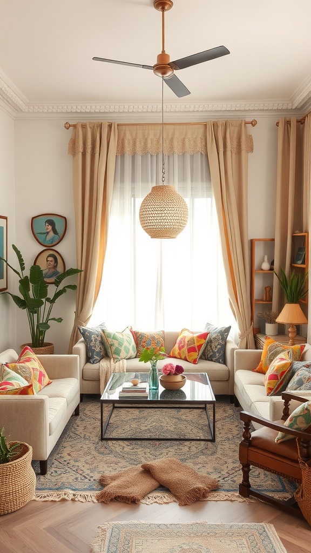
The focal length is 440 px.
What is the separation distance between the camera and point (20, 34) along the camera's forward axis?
3555 mm

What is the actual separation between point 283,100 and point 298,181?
3.10ft

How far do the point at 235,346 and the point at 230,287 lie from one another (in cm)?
79

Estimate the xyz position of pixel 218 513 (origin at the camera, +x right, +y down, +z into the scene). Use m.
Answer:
(0.39, 1.46, 2.72)

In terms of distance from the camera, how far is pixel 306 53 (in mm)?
3920

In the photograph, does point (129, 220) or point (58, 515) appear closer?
point (58, 515)

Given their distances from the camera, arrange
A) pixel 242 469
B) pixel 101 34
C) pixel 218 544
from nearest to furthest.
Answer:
pixel 218 544, pixel 242 469, pixel 101 34

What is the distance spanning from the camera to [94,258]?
17.4 feet

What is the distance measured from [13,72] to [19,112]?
1087 mm

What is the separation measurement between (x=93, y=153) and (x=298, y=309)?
2.98m

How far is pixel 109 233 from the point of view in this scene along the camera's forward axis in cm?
543

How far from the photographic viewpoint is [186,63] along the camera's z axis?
289 centimetres

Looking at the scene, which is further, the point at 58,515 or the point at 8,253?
the point at 8,253

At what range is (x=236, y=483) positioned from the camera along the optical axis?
307 centimetres

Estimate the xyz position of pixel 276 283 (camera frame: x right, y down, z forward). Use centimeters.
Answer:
(143, 8, 528)

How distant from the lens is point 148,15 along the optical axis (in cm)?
327

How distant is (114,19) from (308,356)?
10.5 ft

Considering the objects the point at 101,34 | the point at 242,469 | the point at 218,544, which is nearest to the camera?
the point at 218,544

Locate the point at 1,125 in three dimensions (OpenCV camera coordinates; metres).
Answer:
(-1.74, -1.71, 5.02)

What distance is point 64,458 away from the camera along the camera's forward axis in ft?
11.3

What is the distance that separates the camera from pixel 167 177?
17.8 feet

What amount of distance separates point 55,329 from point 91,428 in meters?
1.82

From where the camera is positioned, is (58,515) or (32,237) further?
(32,237)
